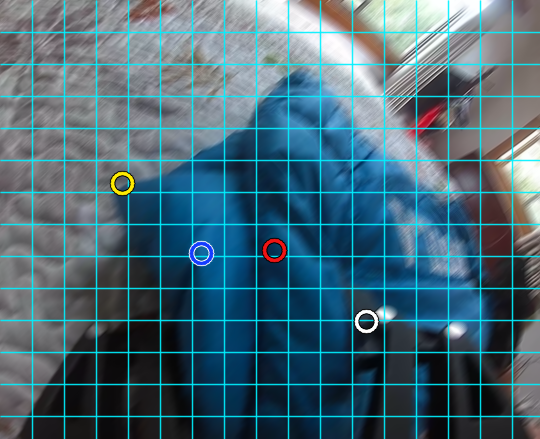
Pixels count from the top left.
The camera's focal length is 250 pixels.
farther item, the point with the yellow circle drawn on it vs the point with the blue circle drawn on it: point with the yellow circle drawn on it
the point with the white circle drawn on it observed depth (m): 0.076
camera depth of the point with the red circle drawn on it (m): 0.085
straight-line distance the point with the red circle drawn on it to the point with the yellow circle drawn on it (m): 0.096
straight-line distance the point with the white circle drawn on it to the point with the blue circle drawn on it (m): 0.059
